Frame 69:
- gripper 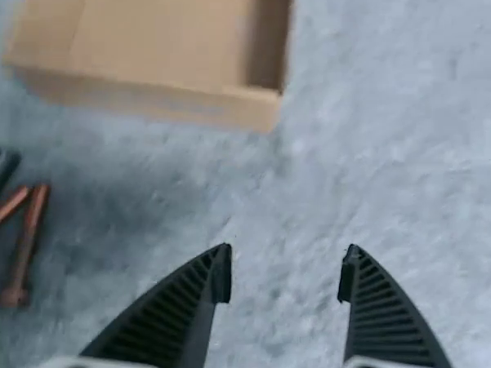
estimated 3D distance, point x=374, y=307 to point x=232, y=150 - 0.164 m.
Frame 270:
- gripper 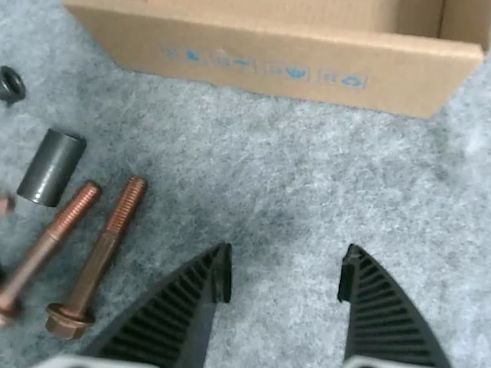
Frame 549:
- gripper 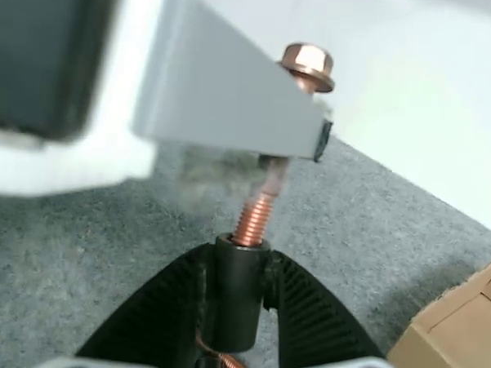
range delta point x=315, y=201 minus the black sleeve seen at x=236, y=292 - 0.288 m.
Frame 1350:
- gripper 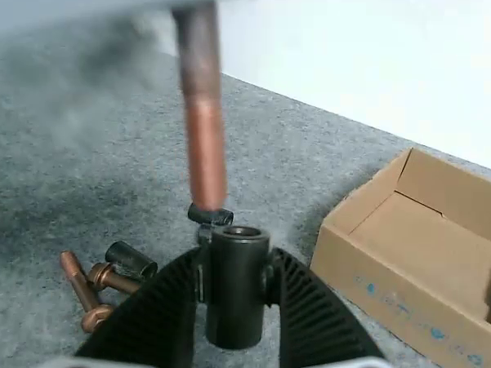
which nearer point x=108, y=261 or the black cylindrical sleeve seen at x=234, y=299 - The black cylindrical sleeve seen at x=234, y=299.
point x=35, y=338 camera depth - 0.223 m.
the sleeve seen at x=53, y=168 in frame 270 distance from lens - 0.177 m.
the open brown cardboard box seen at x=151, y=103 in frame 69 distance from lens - 0.222 m.
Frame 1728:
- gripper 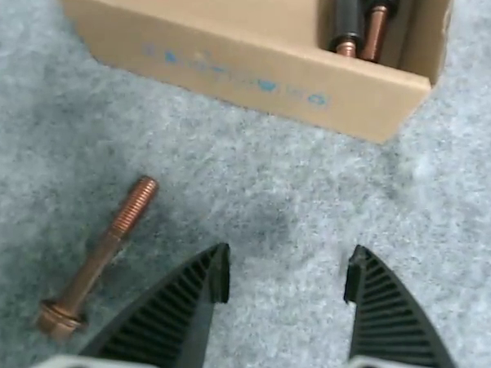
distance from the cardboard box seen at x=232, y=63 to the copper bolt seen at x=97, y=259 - 0.100 m.
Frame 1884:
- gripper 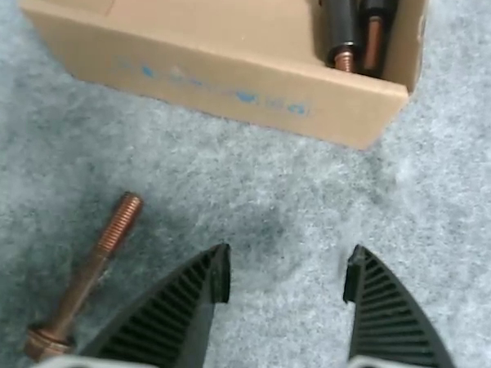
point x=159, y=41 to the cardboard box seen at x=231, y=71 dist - 0.029 m.
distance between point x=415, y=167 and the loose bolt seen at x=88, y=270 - 0.155 m.
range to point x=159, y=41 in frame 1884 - 0.140 m.
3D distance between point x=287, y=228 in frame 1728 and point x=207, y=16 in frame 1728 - 0.122 m.
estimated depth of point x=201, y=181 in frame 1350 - 0.100 m.
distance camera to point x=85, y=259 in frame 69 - 0.223 m.
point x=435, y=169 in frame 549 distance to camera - 0.453 m.
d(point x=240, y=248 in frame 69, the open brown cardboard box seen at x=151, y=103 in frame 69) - 0.102 m.
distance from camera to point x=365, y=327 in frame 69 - 0.088 m.
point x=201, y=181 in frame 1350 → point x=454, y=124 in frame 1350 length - 0.411 m.
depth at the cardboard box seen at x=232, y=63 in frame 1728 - 0.154 m.
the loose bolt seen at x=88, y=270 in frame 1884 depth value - 0.156 m.
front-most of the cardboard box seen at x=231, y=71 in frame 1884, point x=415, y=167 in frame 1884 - The cardboard box seen at x=231, y=71 in frame 1884.
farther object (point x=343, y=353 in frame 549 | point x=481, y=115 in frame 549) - Point x=481, y=115 in frame 549.
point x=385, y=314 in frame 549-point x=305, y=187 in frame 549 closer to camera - Point x=385, y=314 in frame 549.
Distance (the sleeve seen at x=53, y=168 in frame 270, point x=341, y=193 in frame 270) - 0.134 m.
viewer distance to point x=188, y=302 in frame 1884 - 0.101 m.
